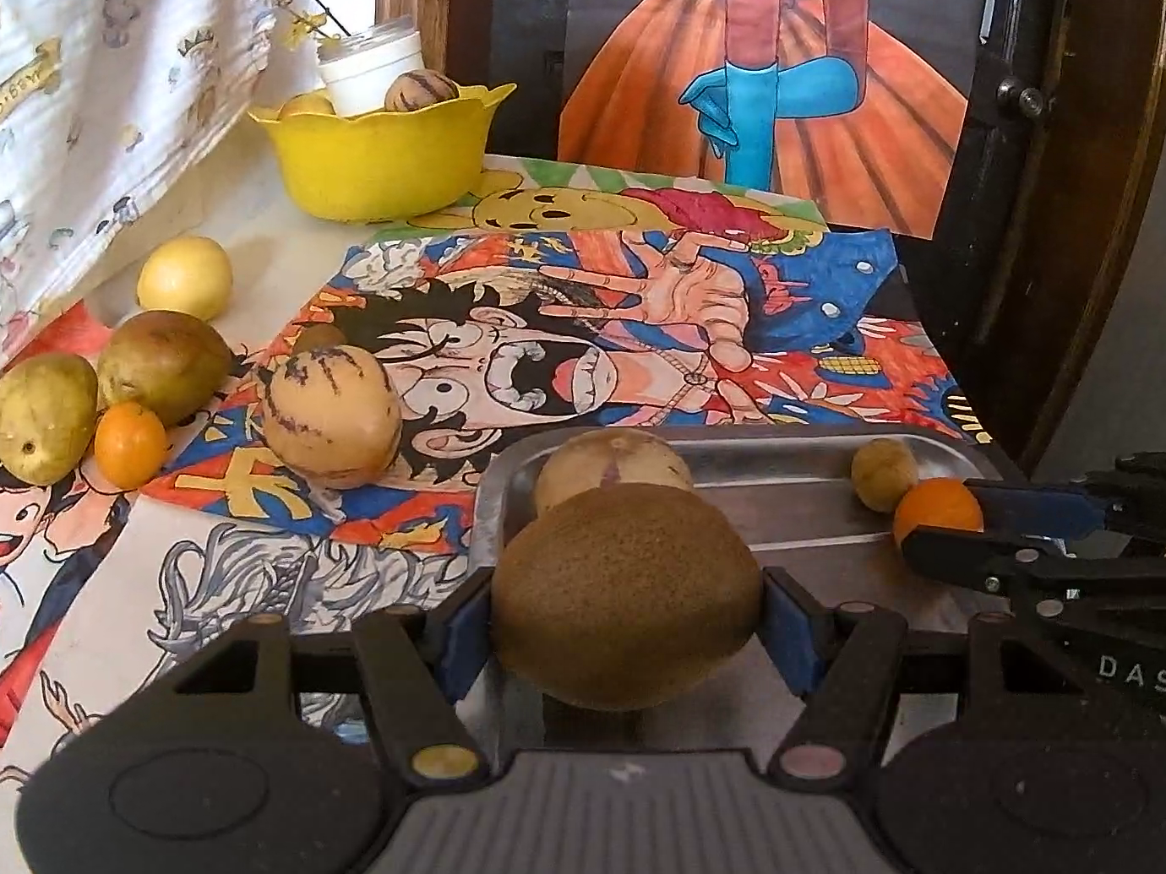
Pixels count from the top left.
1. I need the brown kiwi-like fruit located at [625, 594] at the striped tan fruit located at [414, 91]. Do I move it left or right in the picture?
left
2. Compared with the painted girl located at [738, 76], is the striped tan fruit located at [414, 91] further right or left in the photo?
left
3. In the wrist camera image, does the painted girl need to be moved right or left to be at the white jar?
left
